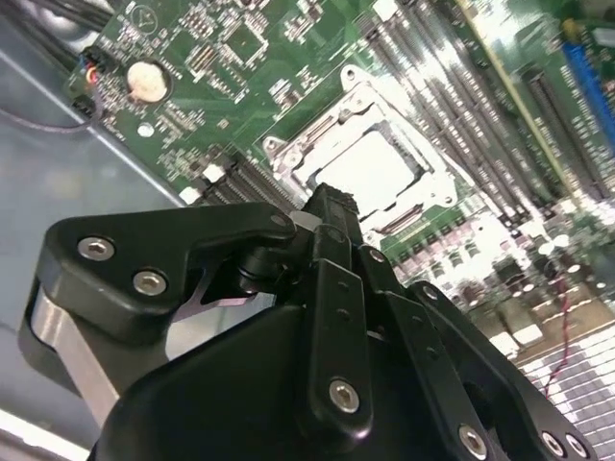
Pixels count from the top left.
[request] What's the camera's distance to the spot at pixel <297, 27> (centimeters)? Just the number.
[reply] 18.2
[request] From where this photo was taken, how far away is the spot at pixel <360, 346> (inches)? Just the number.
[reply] 3.1
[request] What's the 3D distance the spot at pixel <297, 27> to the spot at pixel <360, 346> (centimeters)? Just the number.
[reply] 16.0
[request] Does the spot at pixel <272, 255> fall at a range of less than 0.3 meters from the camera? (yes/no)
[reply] Yes.
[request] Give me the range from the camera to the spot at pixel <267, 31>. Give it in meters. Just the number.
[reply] 0.184
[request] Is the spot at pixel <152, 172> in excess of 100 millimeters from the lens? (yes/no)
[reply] Yes.
